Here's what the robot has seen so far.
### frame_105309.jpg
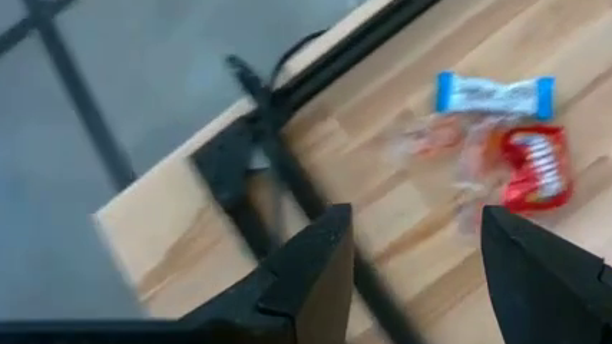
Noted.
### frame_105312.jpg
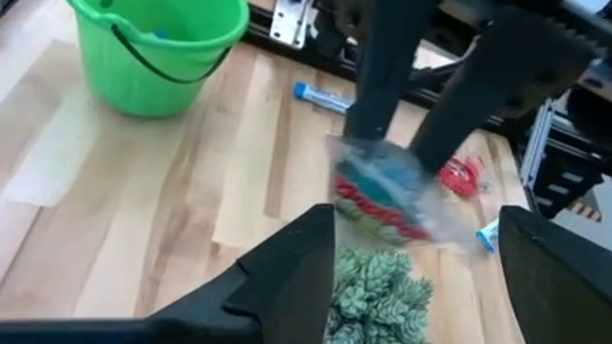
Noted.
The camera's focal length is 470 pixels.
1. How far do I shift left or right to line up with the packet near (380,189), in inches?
The side offset from the fingertips to the packet near (380,189) works out to 0.4 in to the left.
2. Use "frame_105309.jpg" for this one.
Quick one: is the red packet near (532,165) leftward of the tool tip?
no
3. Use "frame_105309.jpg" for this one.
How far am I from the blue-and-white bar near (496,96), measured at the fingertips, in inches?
From the end effector fingertips to the blue-and-white bar near (496,96) it is 10.8 in.
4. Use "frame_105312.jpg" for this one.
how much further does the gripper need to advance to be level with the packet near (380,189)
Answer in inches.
Depth-wise, along the approach, the packet near (380,189) lies in front of the fingers by 0.7 in.
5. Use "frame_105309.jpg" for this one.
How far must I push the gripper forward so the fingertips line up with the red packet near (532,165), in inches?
The fingertips would draw even with the red packet near (532,165) after a forward move of 8.7 in.
